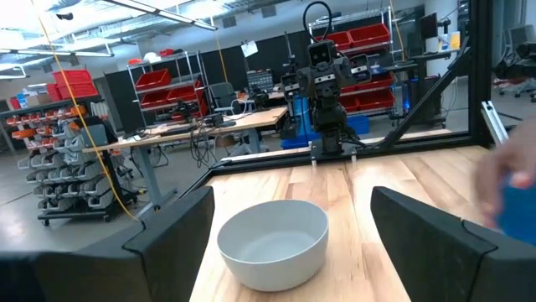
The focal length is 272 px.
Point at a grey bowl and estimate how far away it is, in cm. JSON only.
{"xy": [272, 243], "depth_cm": 44.4}
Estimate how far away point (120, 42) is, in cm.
454.8
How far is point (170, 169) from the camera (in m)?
3.548
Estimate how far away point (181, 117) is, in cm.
300.7
